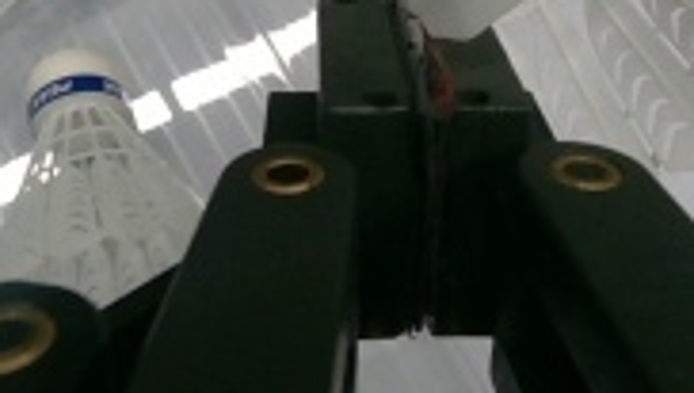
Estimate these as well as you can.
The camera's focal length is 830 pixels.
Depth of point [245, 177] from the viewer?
It's 79 mm away.

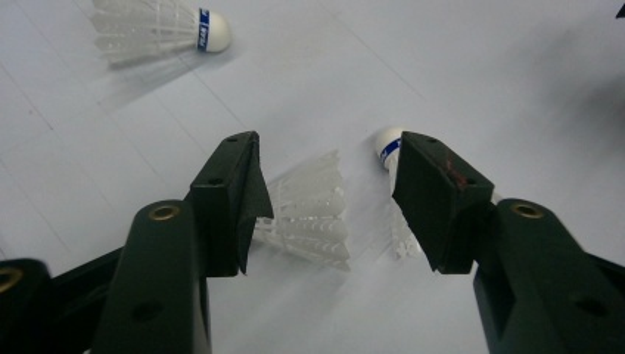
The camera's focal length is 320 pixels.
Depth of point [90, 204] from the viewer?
It's 179 mm away.

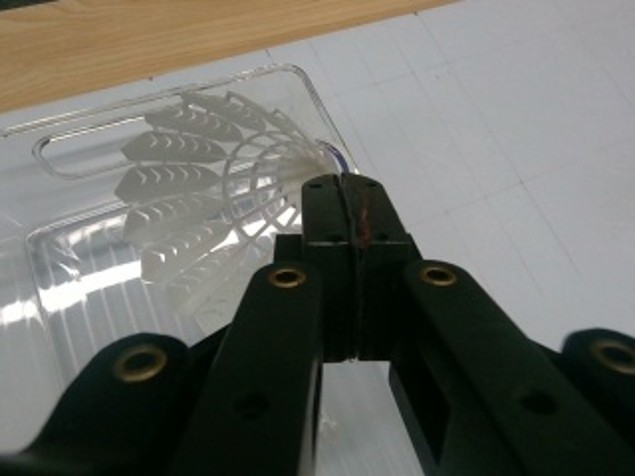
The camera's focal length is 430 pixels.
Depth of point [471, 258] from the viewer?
It's 260 mm away.

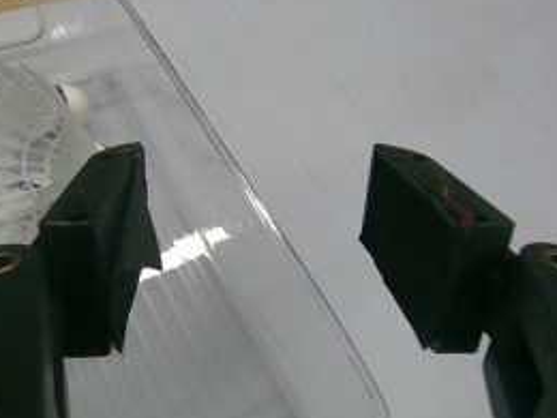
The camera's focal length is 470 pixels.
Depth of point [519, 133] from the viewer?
It's 343 mm away.

